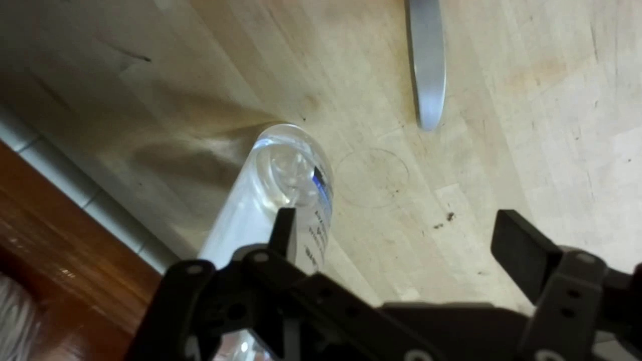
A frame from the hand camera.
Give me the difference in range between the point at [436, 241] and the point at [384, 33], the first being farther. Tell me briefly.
11.2cm behind.

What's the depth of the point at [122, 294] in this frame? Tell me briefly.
Roughly 23.3cm.

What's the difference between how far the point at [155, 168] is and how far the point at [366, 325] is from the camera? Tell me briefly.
Looks like 27.7cm.

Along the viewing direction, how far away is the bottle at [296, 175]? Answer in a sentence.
I'd estimate 31.2cm.

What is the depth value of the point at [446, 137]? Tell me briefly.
Estimated at 30.4cm.

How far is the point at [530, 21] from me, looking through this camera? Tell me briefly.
Estimated at 24.6cm.

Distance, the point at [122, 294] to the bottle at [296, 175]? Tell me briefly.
About 15.1cm apart.

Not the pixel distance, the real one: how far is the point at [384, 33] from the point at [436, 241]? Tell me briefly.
21.3cm or so.

